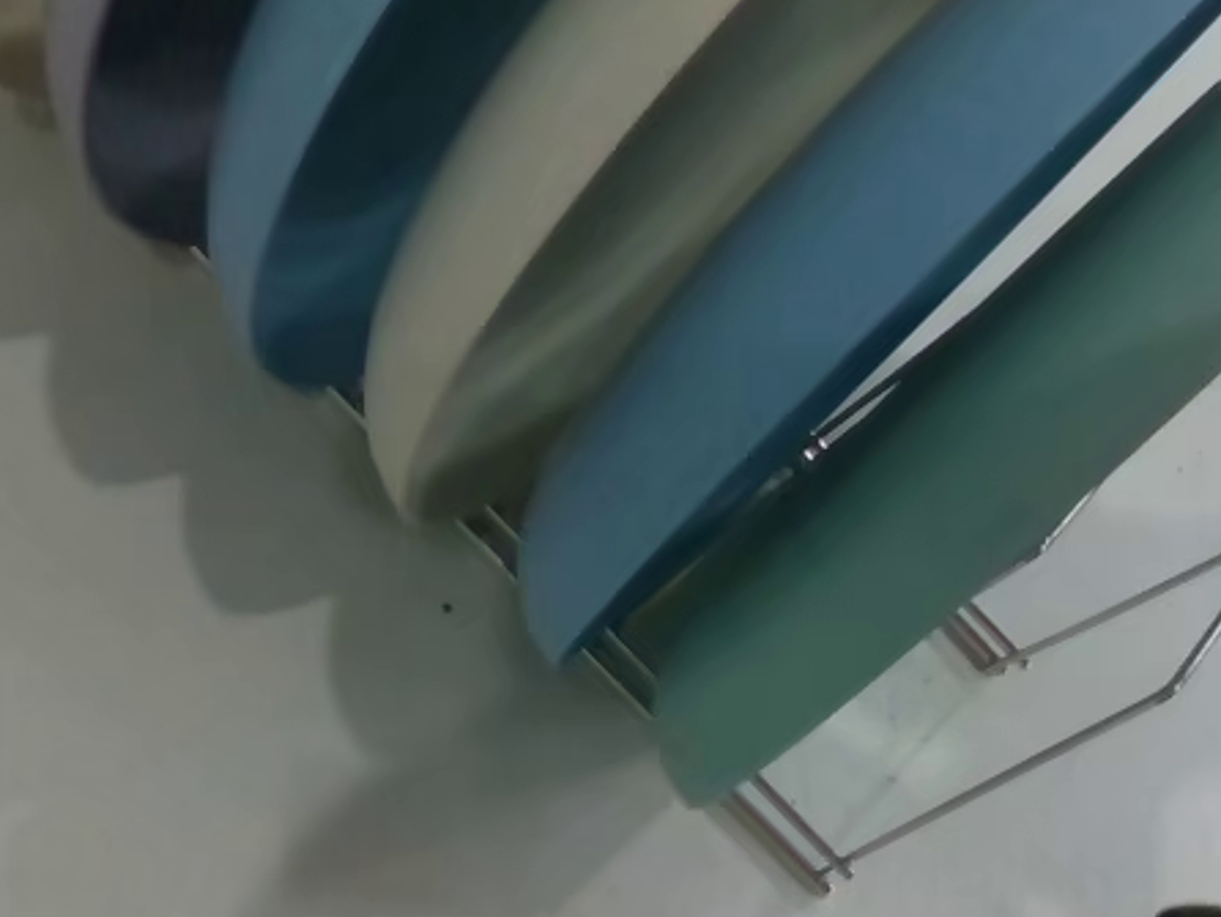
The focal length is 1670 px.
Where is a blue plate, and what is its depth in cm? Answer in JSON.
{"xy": [984, 110], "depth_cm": 21.3}
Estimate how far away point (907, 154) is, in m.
0.216
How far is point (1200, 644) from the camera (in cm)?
43.3
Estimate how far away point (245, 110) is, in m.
0.236
